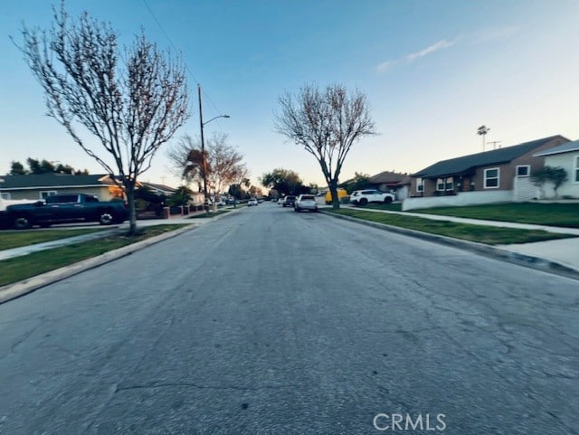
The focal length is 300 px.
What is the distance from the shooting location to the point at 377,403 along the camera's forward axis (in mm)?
2252

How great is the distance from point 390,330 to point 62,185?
41.0 m

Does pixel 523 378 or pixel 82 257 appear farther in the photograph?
pixel 82 257

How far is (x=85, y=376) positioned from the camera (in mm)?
2750

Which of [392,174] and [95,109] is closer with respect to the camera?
[95,109]

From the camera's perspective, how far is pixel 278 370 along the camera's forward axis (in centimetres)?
273

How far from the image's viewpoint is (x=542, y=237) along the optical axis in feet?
27.9

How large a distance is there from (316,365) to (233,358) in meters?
0.82

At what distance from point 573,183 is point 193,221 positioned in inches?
1015

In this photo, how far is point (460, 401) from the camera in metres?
2.24

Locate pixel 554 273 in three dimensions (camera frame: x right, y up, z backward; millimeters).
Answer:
(5058, -1072, -5699)

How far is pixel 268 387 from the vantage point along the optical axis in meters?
2.49

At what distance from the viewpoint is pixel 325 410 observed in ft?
7.22

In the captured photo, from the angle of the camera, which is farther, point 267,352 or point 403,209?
point 403,209

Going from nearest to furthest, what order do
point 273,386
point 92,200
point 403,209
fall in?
1. point 273,386
2. point 92,200
3. point 403,209

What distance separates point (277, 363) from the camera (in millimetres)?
2844

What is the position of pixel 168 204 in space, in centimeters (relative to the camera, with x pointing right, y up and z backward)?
(-1116, 117, -2756)

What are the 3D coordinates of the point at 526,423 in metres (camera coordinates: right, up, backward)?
(1.60, -1.39, -2.02)

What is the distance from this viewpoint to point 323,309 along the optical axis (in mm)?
4102

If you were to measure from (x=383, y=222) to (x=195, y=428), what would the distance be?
1447 centimetres

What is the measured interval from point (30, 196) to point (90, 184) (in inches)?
272

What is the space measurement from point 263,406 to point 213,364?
79 centimetres

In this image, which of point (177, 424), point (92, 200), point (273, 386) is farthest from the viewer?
point (92, 200)
